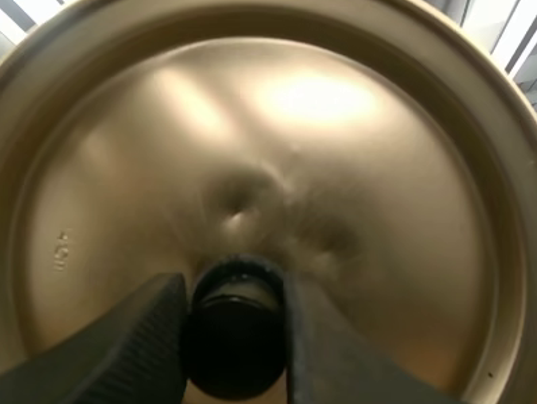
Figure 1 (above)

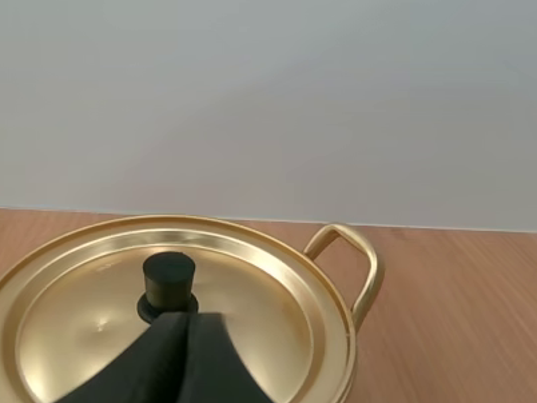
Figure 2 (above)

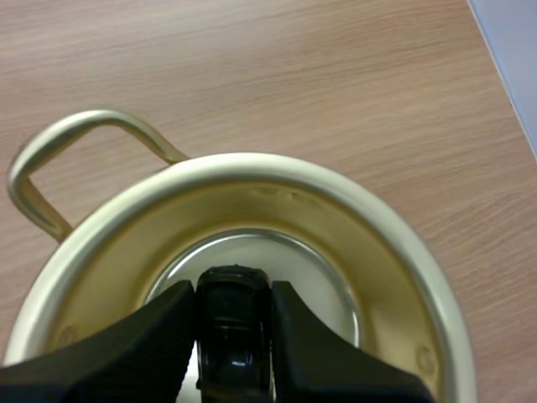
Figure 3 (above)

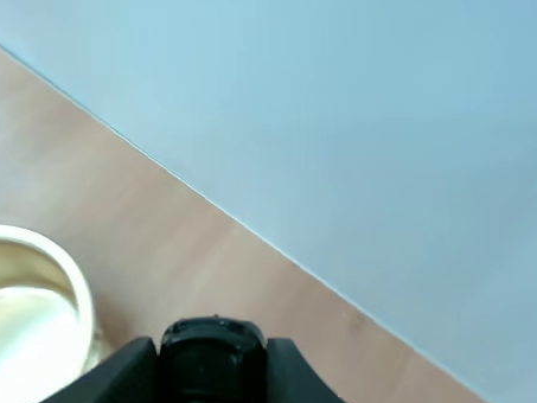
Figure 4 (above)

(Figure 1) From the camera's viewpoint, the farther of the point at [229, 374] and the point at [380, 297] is the point at [380, 297].
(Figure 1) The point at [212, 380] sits 0.124 metres from the camera.
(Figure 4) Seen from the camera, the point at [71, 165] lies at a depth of 0.440 metres.
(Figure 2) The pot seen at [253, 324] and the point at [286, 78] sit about 0.218 metres from each other.
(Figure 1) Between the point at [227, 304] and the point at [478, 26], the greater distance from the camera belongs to the point at [478, 26].
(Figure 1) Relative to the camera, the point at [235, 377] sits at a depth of 0.123 metres.
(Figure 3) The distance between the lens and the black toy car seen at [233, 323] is 0.108 metres.
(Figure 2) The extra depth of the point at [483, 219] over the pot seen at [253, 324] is 0.248 metres.
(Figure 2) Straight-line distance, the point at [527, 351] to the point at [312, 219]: 0.196 metres.
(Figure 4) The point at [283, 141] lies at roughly 0.267 metres from the camera.
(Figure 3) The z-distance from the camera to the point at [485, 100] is 0.212 metres.
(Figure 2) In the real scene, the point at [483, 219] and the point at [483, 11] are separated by 0.192 metres, point to point.
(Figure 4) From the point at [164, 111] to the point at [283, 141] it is 0.128 metres.
